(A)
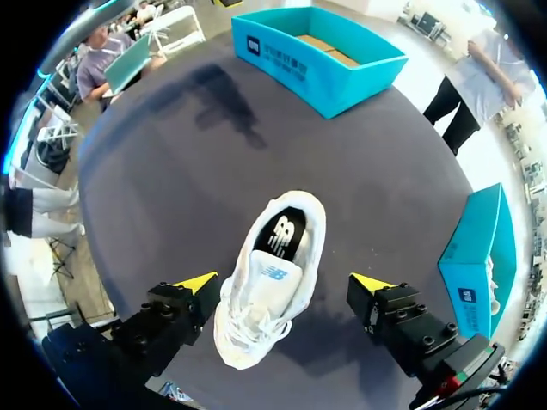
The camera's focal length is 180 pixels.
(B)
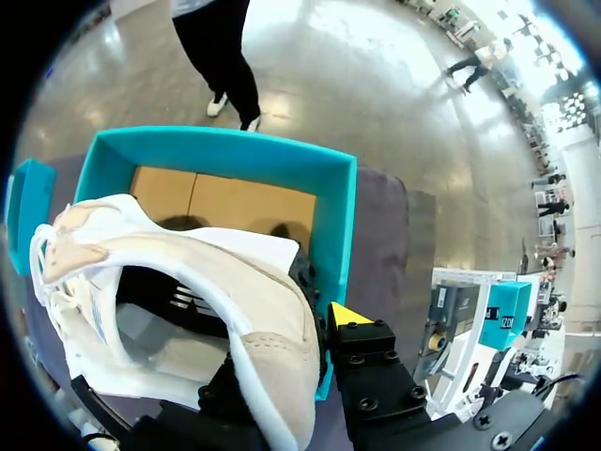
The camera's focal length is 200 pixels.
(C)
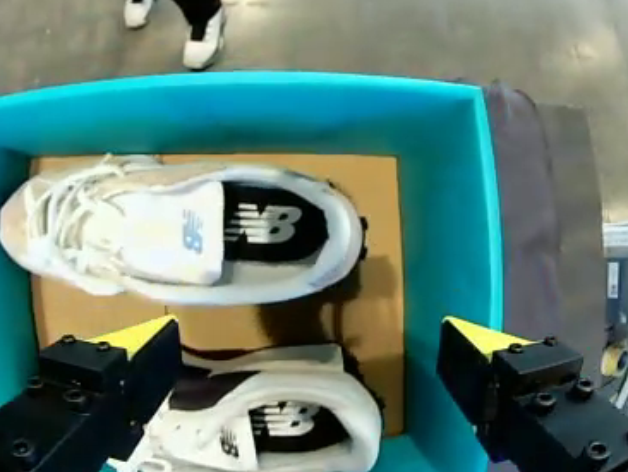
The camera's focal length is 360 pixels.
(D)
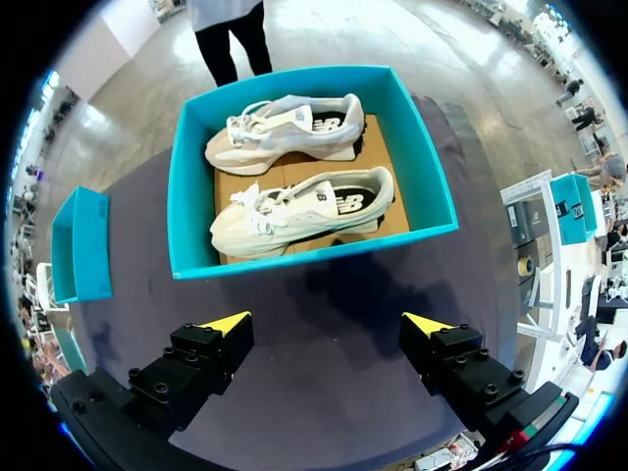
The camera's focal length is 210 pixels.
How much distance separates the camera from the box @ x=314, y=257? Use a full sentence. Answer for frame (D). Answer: Relative to the camera, the box @ x=314, y=257 sits at a depth of 21.7 centimeters.
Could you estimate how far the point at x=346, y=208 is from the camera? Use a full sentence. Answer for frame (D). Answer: Along the camera's viewing axis, the point at x=346, y=208 is 30.8 centimeters out.
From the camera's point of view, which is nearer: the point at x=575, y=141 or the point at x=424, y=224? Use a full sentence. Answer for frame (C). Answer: Of the point at x=575, y=141 and the point at x=424, y=224, the one in front from the camera's view is the point at x=424, y=224.
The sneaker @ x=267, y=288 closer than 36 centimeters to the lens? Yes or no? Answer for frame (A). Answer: Yes.
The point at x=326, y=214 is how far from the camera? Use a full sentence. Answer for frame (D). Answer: The distance between the lens and the point at x=326, y=214 is 25.6 centimeters.
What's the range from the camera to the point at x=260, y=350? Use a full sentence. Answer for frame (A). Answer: The image puts the point at x=260, y=350 at a depth of 18.0 centimeters.
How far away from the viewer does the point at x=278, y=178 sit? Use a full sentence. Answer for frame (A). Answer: Measured from the camera, the point at x=278, y=178 is 30.7 centimeters away.
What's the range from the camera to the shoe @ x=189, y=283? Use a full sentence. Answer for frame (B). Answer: The image puts the shoe @ x=189, y=283 at a depth of 6.6 centimeters.
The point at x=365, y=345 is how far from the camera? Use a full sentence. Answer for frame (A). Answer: From the lens, the point at x=365, y=345 is about 23.6 centimeters away.
